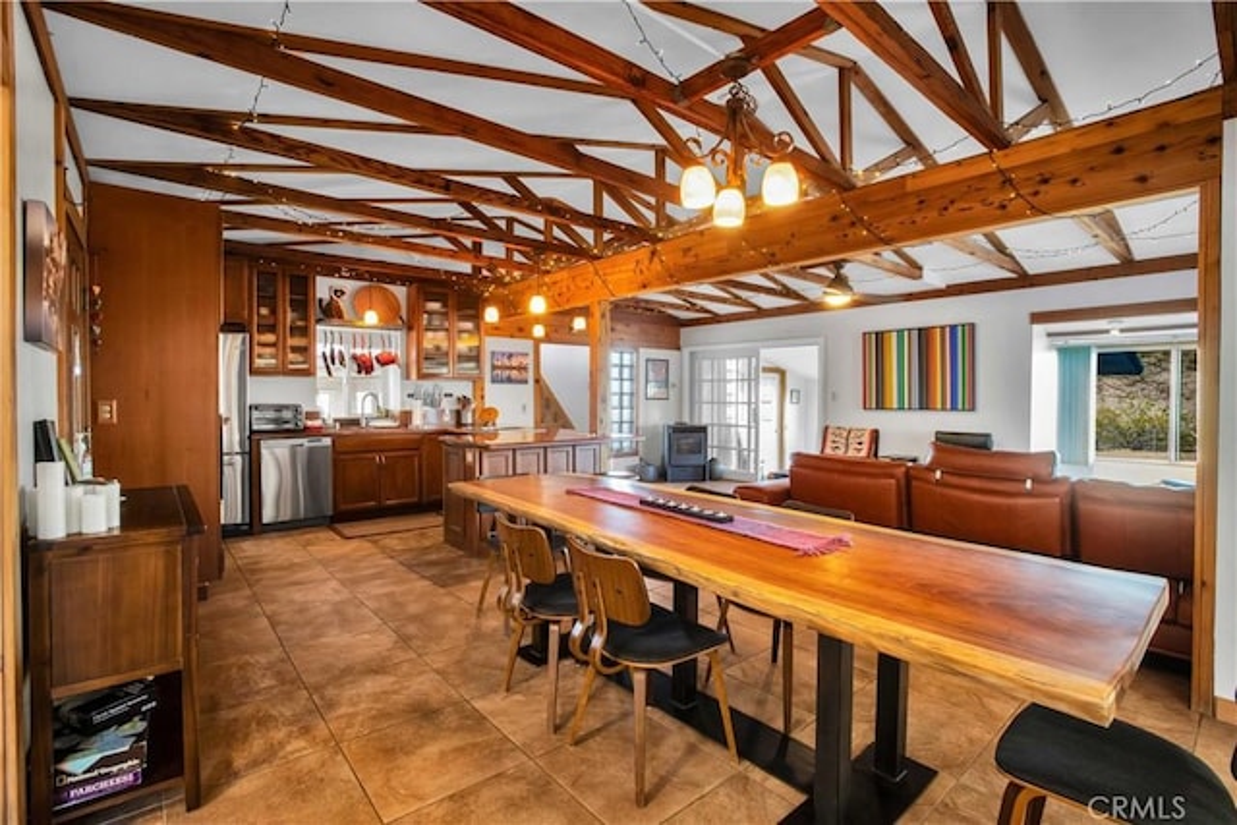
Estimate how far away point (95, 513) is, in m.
1.844
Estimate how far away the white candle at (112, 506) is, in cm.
191.7
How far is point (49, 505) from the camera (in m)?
1.753
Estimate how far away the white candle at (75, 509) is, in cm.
183.8
